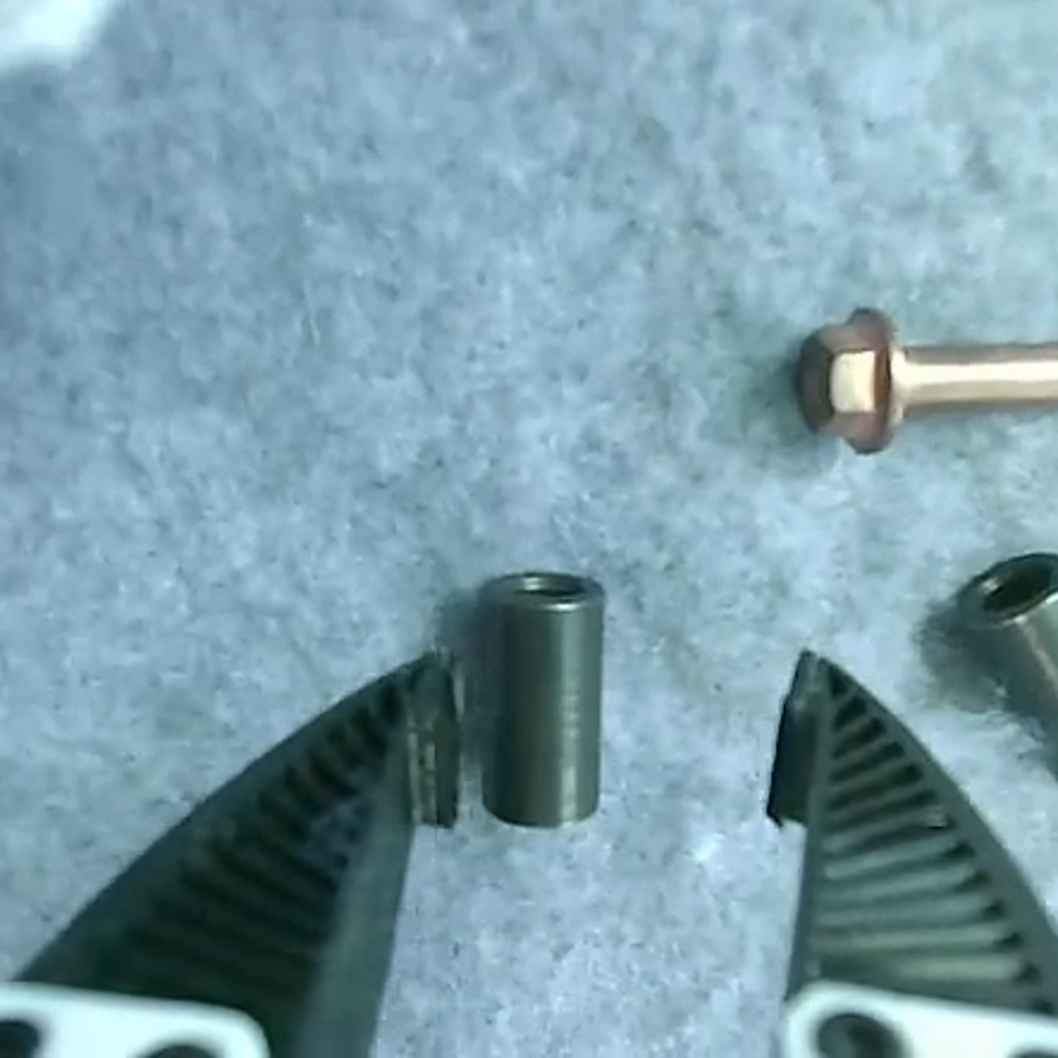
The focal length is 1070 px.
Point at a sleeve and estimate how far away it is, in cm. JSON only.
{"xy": [545, 700], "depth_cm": 15.0}
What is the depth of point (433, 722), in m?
0.12
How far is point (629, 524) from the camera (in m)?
0.16
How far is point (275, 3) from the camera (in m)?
0.15
